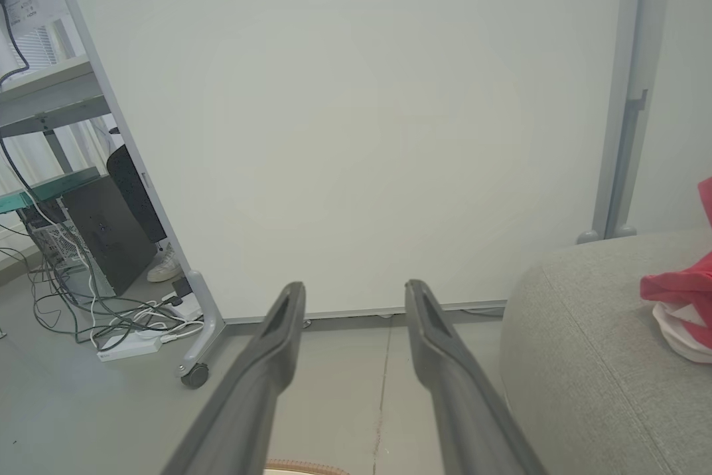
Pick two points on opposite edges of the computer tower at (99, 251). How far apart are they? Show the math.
Physical span ≈ 44.8 cm
Opposite edges: (62, 194), (125, 290)
Apparent span = √((125 - 62)² + (290 - 194)²) = 115 px
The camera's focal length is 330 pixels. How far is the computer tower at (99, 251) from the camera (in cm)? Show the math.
Depth = focal length · physical span / apparent span = 330 · 44.8 / 115 = 128.6 cm
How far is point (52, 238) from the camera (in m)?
1.133
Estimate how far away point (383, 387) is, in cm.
67.6
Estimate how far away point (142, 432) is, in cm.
68.2
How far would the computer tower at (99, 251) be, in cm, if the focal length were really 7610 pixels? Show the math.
Depth = focal length · physical span / apparent span = 7610 · 44.8 / 115 = 2964.6 cm
